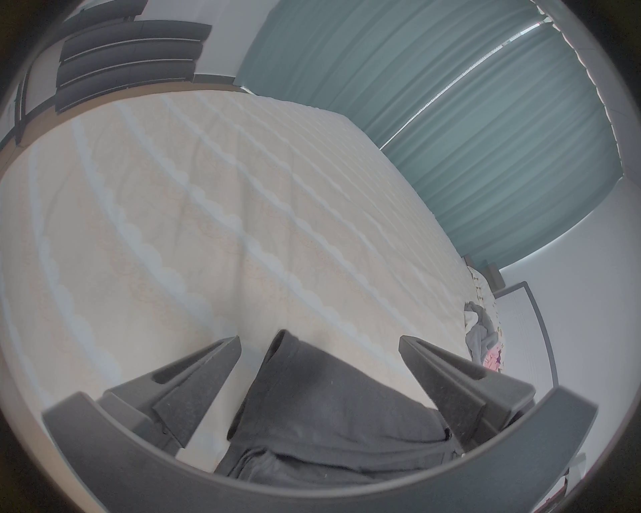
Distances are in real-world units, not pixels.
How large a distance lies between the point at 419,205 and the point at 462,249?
3.588ft

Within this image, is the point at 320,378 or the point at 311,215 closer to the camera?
the point at 320,378

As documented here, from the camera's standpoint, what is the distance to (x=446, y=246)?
840mm

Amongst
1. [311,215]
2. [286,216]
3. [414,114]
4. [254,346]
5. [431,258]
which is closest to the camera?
[254,346]

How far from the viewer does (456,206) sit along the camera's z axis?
1.22m

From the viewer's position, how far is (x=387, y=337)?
224 millimetres

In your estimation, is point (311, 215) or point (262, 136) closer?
point (311, 215)

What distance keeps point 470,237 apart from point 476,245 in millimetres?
129

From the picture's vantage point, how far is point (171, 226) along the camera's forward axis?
0.402ft

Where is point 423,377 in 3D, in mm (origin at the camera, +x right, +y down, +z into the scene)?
(47, 55, 62)

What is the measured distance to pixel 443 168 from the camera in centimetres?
109.3

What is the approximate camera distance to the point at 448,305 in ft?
1.47

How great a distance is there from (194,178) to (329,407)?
0.27m

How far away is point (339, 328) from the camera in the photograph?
0.18 metres

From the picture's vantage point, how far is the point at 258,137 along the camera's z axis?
26.1 cm

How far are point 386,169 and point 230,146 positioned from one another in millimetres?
738

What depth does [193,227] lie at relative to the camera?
5.31 inches

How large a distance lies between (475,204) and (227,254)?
1776 millimetres

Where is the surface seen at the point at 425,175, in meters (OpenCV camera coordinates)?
(0.851, -0.658, 1.185)

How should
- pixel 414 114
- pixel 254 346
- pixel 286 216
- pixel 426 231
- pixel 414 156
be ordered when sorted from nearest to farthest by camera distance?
pixel 254 346 → pixel 286 216 → pixel 426 231 → pixel 414 114 → pixel 414 156

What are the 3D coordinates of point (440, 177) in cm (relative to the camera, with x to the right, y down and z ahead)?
(96.9, -64.0, 114.2)

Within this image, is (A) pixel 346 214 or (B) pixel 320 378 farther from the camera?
(A) pixel 346 214

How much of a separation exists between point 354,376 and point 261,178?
10.47 inches
